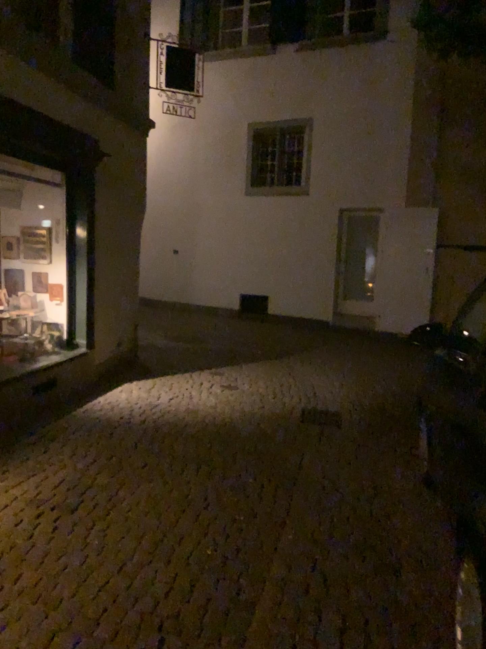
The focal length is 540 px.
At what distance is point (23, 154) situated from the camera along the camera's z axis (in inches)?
163

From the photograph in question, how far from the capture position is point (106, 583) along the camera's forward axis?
94.5 inches

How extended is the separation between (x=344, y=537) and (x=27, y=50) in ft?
13.5

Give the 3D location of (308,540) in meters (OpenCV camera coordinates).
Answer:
(0.35, 1.18, 2.88)

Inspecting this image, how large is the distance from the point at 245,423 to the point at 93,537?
216 cm

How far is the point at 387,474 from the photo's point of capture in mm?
3758

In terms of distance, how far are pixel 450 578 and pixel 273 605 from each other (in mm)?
848

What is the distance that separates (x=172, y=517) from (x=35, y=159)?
2.96 m

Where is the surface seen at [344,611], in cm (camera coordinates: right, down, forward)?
(44, 125, 231)

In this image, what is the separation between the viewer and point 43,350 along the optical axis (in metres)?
4.92

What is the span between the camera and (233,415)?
4922 millimetres

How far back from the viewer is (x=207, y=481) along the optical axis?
3.51m

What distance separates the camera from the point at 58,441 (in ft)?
13.0

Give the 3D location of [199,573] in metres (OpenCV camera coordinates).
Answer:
(-0.20, 1.19, 2.52)

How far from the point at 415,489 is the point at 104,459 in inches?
82.0

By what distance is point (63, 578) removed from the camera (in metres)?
2.41

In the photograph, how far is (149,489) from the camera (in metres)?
3.32
